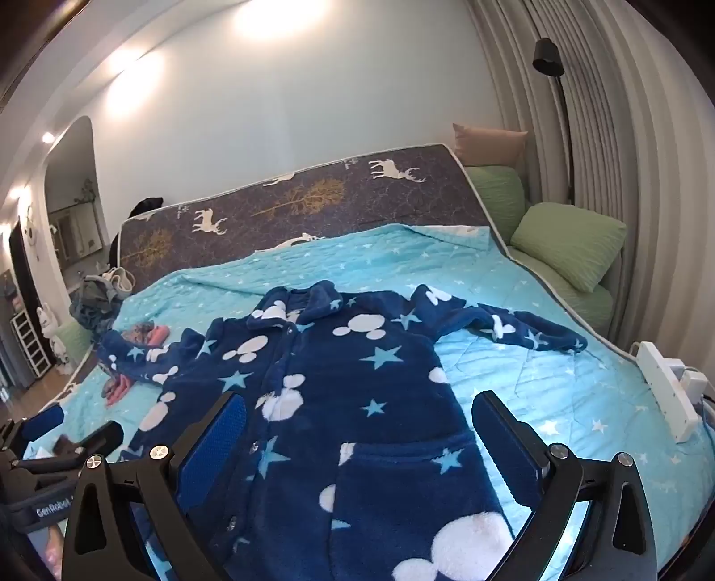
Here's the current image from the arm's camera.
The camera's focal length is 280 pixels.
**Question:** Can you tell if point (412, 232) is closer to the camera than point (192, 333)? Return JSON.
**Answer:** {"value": false}

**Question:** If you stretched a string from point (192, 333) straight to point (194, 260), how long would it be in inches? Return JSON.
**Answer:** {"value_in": 30.5}

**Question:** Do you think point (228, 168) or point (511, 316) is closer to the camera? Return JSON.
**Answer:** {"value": "point (511, 316)"}

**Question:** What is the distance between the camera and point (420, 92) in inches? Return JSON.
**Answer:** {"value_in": 41.7}

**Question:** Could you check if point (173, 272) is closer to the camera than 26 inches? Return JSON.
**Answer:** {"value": false}

